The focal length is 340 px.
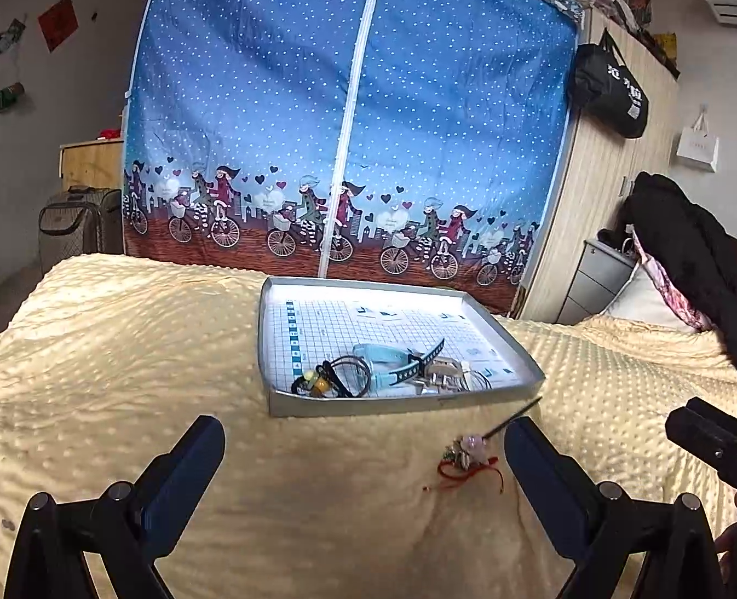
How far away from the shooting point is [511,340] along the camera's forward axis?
476 millimetres

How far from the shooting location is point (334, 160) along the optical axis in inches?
36.91

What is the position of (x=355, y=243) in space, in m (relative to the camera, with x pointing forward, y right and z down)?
(1.052, -0.040, -0.175)

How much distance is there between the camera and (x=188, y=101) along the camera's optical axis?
806 millimetres

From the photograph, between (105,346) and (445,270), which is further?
(445,270)

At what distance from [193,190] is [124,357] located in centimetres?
81.9

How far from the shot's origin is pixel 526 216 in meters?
1.109

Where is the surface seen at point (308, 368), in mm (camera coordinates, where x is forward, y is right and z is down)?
(369, -67, 77)

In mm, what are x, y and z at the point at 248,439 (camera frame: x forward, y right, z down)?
(248, -99, 115)

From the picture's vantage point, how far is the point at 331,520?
0.668 feet

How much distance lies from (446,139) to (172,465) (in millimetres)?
1063

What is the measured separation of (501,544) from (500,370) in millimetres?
273

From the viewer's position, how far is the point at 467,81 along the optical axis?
0.864 meters

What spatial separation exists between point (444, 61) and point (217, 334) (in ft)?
3.264

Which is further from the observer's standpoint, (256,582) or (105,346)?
(105,346)

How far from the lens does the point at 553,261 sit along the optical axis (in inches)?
49.46

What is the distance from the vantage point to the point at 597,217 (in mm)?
1168

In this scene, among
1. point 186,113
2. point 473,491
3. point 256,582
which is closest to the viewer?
point 256,582

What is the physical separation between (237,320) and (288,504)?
25.7 cm

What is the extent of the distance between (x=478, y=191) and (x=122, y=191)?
4.055 ft

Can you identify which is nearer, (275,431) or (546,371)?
(275,431)

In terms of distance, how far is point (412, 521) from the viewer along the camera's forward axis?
22.4 centimetres

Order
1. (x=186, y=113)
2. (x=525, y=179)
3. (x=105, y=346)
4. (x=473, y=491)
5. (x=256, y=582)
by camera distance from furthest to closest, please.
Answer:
(x=525, y=179), (x=186, y=113), (x=105, y=346), (x=473, y=491), (x=256, y=582)
